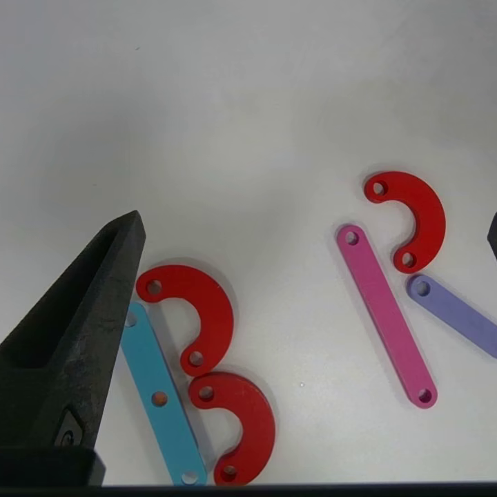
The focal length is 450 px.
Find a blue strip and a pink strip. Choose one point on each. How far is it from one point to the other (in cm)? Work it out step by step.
Blue strip: pixel (141, 347), depth ≈ 26.4 cm
Pink strip: pixel (355, 249), depth ≈ 28.8 cm
Gap in the image plane ≈ 14.3 cm
Depth gap = 28.8 − 26.4 = 2.4 cm
Distance = √(gap in the image plane² + depth gap²) = √(14.3² + 2.4²) = 14.5 cm
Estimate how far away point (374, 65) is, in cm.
30.1
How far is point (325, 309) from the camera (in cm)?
28.9
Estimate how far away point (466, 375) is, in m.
0.30
